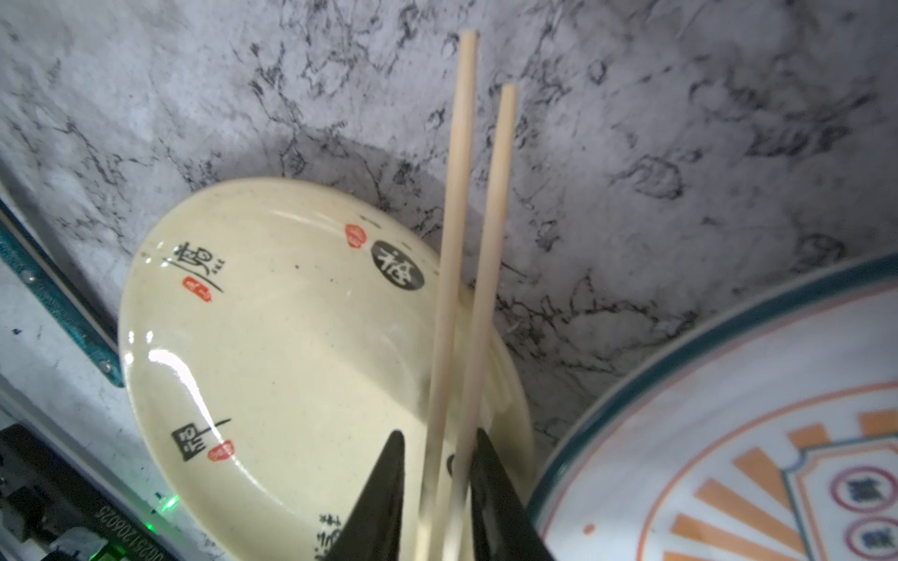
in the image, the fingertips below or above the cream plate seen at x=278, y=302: Below.
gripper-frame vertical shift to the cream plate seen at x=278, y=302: 0.03 m up.
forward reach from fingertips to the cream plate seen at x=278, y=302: 0.03 m.
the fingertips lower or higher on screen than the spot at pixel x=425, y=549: Higher.
